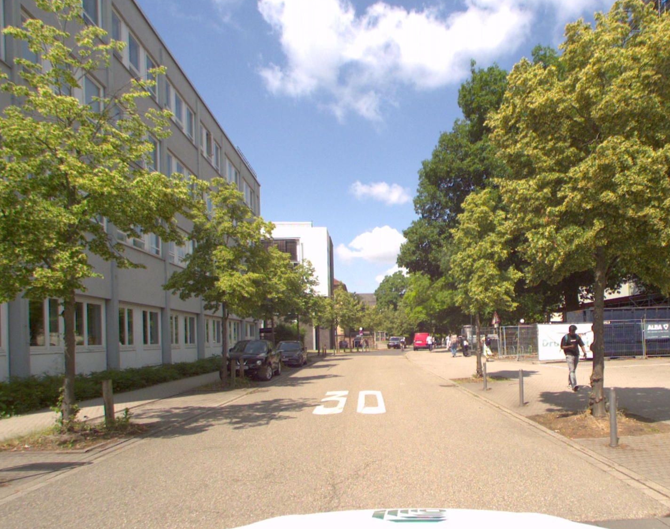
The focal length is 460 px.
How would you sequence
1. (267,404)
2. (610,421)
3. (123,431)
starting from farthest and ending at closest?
(267,404), (123,431), (610,421)

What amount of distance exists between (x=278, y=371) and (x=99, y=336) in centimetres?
670

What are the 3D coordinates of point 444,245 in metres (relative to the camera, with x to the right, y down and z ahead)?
(7.91, -1.34, 31.98)

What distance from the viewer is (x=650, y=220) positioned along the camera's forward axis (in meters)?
5.76

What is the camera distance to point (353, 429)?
7224mm

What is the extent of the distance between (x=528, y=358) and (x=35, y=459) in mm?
25215

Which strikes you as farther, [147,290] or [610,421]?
[147,290]

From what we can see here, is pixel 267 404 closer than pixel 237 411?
No

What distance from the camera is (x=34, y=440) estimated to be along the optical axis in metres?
7.22

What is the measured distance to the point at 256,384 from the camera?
16171mm

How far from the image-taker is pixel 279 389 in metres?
14.5

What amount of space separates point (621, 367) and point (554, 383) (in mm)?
6194

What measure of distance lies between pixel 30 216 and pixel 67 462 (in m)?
3.16

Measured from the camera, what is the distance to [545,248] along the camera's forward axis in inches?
268

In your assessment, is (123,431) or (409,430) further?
(123,431)

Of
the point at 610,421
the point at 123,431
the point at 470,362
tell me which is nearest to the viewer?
the point at 610,421

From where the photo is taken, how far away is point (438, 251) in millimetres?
31243

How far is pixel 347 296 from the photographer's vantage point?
48124 mm

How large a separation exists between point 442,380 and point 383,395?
4.56 metres

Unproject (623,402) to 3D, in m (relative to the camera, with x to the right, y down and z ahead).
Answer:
(6.19, 2.86, 8.64)

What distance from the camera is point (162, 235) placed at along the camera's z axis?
28.8 ft

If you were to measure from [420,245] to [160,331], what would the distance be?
20177mm

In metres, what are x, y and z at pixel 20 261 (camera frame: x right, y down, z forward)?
(-3.96, 0.03, 6.62)
